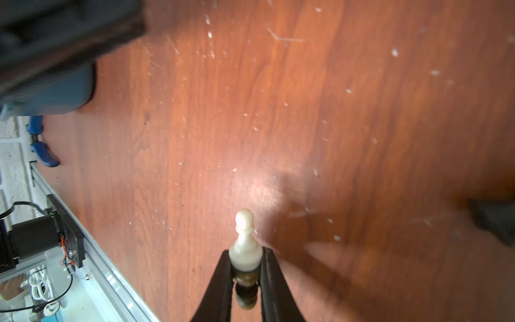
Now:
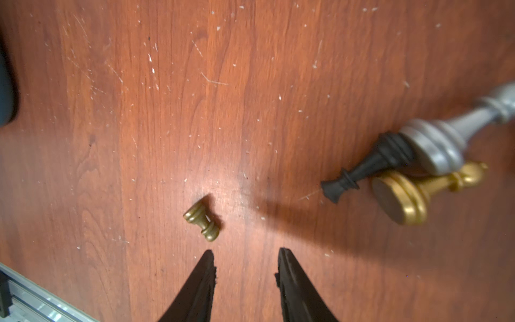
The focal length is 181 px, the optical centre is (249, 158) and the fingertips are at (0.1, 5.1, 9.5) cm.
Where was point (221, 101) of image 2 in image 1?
[291, 66]
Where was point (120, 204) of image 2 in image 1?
[166, 188]
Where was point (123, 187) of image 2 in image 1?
[170, 170]
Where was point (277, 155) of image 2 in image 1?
[377, 146]
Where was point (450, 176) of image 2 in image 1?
out of view
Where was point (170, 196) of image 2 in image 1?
[215, 186]
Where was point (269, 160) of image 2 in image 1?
[360, 153]
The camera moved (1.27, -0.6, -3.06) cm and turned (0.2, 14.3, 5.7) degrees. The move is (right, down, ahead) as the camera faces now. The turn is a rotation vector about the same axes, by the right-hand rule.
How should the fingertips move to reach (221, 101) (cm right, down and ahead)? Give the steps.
In image 1: (291, 66)
Lens distortion: small
With the camera's turn undone = (291, 66) rotated by (-0.2, -14.3, -5.7) degrees = (236, 67)
Parallax in y = 67 - 101 = -34 px
Pixels from centre = 67 - 158 = -91 px
Depth = (focal length × move down - pixels from centre × move ahead) / parallax = (181 × (-0.6) - (-91) × (-3.06)) / (-34) = (-108.6 - 278.46) / (-34) = -387.06 / (-34) = 11.4 cm
Right of the camera ≈ -1.8 cm
Down from the camera ≈ -3.3 cm
Offset = (right, down, depth) - fingertips = (-1.8, -3.3, 11.4) - (0.1, 5.1, 9.5) = (-1.9, -8.4, 1.9) cm
Is that point where the fingertips would close? no
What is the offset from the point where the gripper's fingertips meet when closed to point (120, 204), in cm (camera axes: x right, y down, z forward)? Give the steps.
In image 1: (166, 188)
Lens distortion: small
With the camera's turn undone = (166, 188) rotated by (-0.2, -14.3, -5.7) degrees = (107, 206)
Parallax in x = 107 - 120 = -13 px
Pixels from centre = 107 - 249 = -142 px
Depth = (focal length × move right - pixels from centre × move ahead) / parallax = (181 × 1.27 - (-142) × (-3.06)) / (-13) = (229.87 - 434.52) / (-13) = -204.65 / (-13) = 15.7 cm
Right of the camera ≈ -11.1 cm
Down from the camera ≈ 3.8 cm
Offset = (right, down, depth) - fingertips = (-11.1, 3.8, 15.7) - (0.1, 5.1, 9.5) = (-11.2, -1.3, 6.2) cm
Is that point where the fingertips would close? no
